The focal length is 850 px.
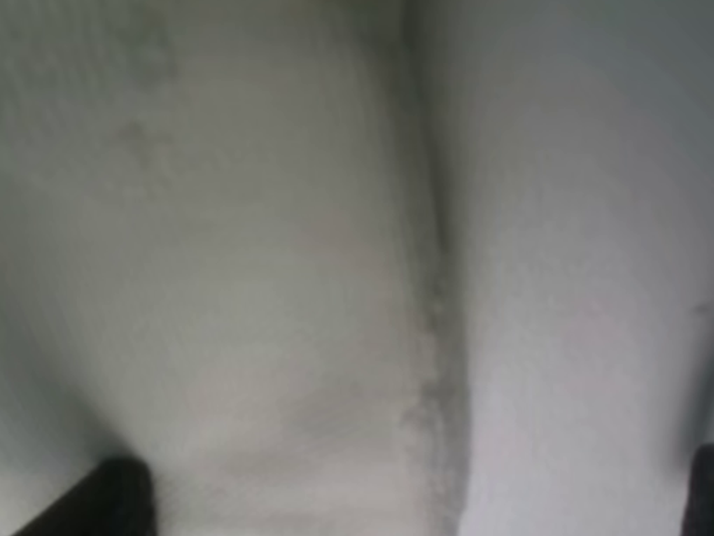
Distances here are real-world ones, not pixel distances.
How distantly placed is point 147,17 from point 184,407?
51mm

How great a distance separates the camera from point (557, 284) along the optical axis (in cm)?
10.2

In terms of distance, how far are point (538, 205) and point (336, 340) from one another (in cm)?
3.0

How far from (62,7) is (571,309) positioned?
0.066 meters

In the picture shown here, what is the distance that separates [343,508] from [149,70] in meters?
0.068

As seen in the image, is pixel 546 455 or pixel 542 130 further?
pixel 546 455

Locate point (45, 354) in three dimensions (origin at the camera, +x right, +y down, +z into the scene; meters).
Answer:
(-0.039, 0.011, 0.107)

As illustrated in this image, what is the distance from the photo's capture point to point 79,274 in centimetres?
10.1

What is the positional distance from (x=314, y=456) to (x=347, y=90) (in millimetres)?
53

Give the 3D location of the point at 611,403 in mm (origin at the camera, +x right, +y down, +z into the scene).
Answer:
(34, 18, 113)

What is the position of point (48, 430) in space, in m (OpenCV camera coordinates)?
(-0.041, 0.021, 0.114)

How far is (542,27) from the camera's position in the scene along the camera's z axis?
0.085m

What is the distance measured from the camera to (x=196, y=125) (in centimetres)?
9.0

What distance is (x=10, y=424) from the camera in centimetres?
11.3

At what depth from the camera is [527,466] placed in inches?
4.71

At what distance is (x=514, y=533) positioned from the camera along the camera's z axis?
0.419 ft

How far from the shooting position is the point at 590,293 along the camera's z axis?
10.3 centimetres

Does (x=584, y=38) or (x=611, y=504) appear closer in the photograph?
(x=584, y=38)

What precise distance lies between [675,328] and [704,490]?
2.0 centimetres

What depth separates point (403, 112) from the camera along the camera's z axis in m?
0.090

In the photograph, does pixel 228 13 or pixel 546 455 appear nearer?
pixel 228 13
